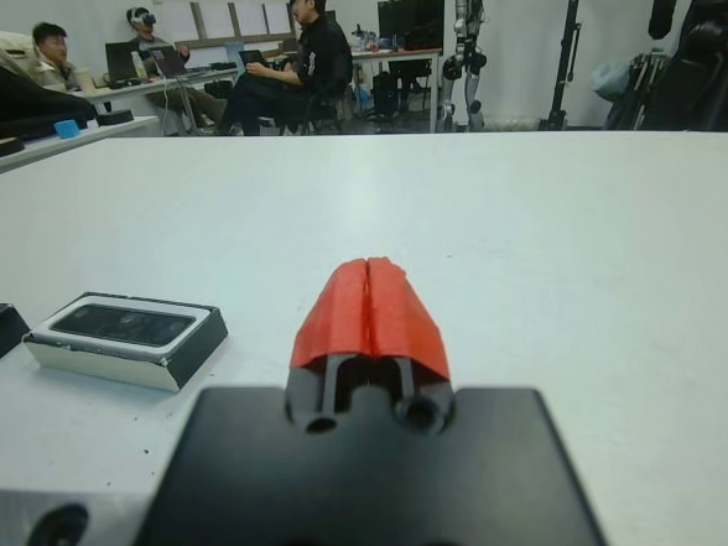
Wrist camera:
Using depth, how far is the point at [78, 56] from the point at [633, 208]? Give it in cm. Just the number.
359.8

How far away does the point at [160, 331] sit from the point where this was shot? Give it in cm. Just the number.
20.0

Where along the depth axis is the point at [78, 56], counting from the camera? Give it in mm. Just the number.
2706

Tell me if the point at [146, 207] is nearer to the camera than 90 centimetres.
yes

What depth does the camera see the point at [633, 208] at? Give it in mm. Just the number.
363

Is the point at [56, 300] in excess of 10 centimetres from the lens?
yes

